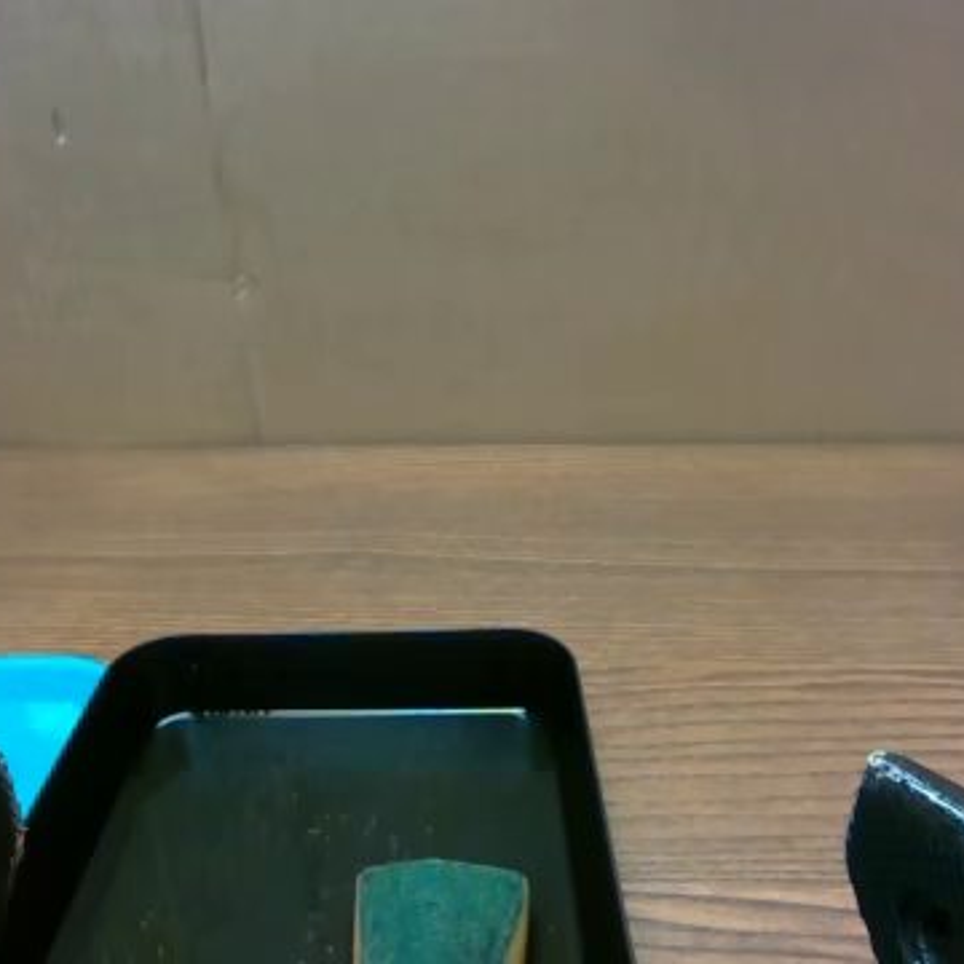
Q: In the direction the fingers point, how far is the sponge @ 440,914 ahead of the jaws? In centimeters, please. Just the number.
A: 10.9
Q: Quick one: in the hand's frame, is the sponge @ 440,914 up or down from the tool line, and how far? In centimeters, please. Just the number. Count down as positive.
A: 15.4
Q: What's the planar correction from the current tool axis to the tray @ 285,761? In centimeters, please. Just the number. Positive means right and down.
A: (-6.0, 18.0)
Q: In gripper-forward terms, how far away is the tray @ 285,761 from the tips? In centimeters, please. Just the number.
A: 20.1
